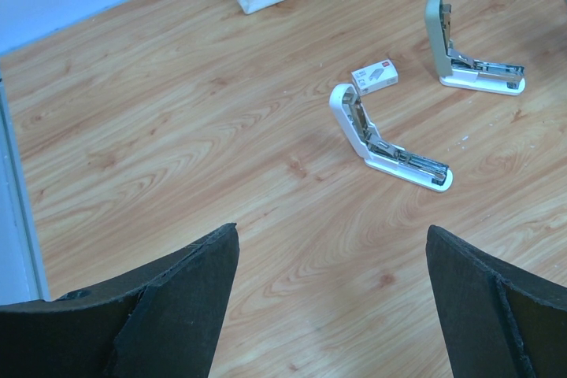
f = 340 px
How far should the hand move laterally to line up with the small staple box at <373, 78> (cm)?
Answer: Maybe 5.1 centimetres right.
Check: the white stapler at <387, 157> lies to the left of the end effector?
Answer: no
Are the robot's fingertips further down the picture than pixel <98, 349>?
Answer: No.
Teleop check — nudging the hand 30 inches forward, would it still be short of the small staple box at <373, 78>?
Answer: no
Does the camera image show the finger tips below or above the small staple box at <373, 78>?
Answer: In the camera image, the finger tips are below the small staple box at <373, 78>.
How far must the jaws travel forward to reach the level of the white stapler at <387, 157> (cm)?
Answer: About 19.4 centimetres.
